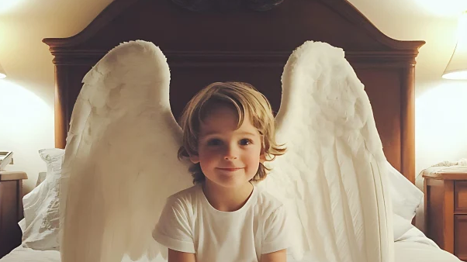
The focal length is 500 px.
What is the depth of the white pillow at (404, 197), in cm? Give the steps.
Endpoints: (388, 163), (395, 241)
Actual size ≈ 32.9 cm
Size in the image = sqrt((395 - 388)^2 + (241 - 163)^2) = 78 px
Distance from the camera = focal length * actual size / size in the image = 500 * 32.9 / 78 = 210.9 cm
